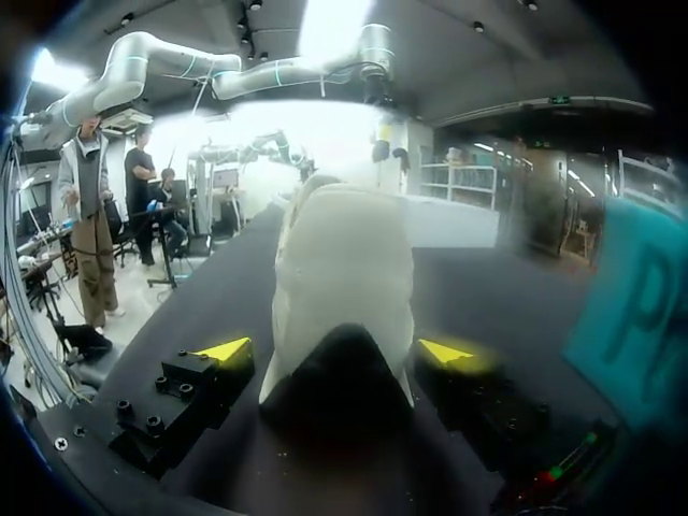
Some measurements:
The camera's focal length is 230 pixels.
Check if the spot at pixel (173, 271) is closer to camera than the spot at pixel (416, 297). No
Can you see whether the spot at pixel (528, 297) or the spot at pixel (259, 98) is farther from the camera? The spot at pixel (259, 98)
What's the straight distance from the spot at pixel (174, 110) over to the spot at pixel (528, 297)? About 5.54 m
